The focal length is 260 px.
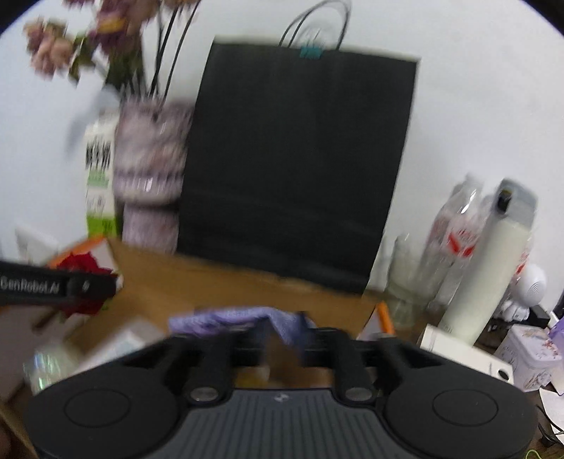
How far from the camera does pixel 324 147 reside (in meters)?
0.26

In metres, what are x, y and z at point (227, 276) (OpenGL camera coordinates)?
(-0.054, -0.022, -0.256)

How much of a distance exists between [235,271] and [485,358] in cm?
31.5

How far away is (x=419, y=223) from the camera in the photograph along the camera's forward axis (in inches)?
14.75

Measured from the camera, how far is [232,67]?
0.25m

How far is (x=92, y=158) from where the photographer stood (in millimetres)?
331

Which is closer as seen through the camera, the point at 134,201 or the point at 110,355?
the point at 110,355

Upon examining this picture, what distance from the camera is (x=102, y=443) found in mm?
32

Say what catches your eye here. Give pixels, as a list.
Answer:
- crumpled purple cloth (240,321)
- flower (85,268)
- patterned tin (532,350)
- glass (405,282)

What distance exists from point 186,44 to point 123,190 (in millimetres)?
276

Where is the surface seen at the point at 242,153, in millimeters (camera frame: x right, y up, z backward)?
(-46, 117, -285)

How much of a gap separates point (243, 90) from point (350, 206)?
18.3cm

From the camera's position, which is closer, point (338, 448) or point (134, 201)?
point (338, 448)

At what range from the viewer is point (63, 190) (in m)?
0.51

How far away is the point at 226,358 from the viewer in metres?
0.07

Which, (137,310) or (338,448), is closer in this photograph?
(338,448)

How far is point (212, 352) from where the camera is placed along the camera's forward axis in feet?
0.25

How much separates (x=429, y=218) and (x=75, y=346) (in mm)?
500
